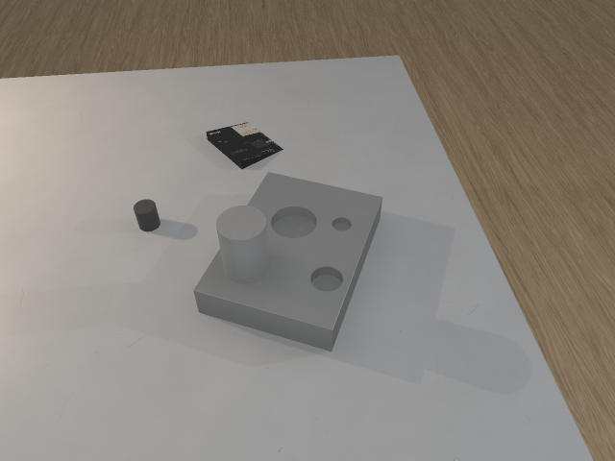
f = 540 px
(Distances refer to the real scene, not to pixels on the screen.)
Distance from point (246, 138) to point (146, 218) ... 0.200 m
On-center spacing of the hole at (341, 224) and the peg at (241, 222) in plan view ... 0.114 m
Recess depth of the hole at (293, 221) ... 0.014 m
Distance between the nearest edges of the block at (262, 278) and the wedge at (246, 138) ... 0.063 m
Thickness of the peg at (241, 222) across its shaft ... 0.046 m
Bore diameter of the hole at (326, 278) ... 0.032 m
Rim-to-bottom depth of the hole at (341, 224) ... 0.008 m
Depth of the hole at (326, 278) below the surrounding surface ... 0.012 m
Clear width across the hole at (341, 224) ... 0.021 m
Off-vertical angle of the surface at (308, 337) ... 0 deg
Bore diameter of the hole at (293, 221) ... 0.050 m
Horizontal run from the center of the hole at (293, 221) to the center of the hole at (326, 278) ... 0.087 m
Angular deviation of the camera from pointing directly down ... 45 deg
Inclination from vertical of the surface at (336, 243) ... 90 deg
